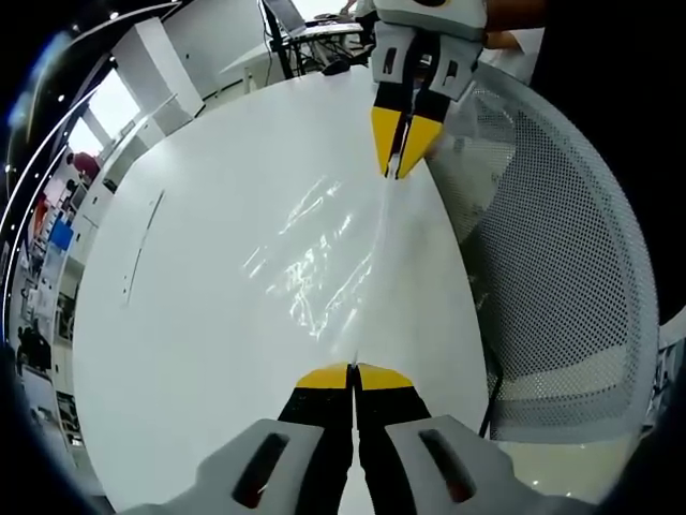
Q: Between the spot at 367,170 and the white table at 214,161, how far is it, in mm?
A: roughly 344mm
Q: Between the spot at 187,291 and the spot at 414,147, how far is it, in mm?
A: roughly 330mm
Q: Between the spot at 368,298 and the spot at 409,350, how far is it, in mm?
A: roughly 66mm
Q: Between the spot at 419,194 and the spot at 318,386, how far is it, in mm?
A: roughly 254mm
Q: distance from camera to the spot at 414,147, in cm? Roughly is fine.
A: The depth is 13cm.
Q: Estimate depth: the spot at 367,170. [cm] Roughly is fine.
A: It's roughly 30cm from the lens.
